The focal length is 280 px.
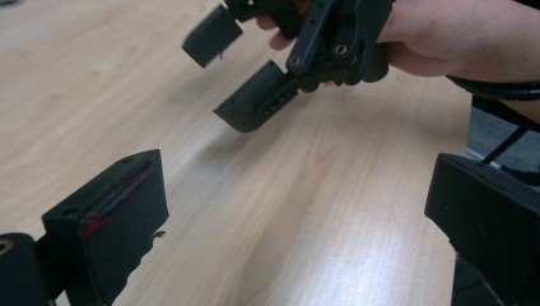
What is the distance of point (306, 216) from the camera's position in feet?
0.684

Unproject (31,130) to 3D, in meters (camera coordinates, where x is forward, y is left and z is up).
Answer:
(0.214, 0.186, 0.017)

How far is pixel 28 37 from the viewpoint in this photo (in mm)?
273

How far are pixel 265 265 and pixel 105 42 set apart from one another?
275 millimetres

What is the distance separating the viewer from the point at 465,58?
0.636 feet

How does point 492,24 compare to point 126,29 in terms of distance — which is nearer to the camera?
point 492,24

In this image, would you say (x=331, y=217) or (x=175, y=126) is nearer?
(x=331, y=217)

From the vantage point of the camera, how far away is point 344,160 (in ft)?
0.807

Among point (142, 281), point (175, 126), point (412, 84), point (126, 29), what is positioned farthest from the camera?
point (412, 84)

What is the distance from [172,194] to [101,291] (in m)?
0.147

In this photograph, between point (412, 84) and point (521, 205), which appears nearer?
point (521, 205)

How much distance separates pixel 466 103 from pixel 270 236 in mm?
288

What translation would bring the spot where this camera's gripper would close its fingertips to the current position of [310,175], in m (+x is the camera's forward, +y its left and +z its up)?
(0.118, -0.024, -0.012)

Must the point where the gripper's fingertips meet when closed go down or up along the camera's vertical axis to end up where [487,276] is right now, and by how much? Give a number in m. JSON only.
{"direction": "down", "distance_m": 0.025}

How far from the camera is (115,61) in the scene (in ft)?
0.892

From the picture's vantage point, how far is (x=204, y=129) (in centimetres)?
24.1

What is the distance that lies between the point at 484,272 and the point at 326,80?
0.097 m

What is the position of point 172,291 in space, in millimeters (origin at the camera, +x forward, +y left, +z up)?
(166, 58, -84)

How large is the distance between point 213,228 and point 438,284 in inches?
6.45

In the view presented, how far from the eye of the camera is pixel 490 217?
6.8 cm

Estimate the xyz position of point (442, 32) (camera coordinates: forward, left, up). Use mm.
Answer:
(171, -109, 75)

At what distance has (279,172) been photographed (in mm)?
228

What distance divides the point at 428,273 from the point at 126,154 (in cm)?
24.2

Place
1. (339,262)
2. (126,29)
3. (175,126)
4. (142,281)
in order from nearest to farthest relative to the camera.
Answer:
(142,281) → (339,262) → (175,126) → (126,29)

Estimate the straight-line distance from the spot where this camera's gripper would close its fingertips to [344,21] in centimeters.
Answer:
7.7

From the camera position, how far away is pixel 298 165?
0.771 ft

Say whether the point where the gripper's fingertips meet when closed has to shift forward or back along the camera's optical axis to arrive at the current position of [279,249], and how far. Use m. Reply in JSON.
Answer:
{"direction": "forward", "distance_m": 0.078}
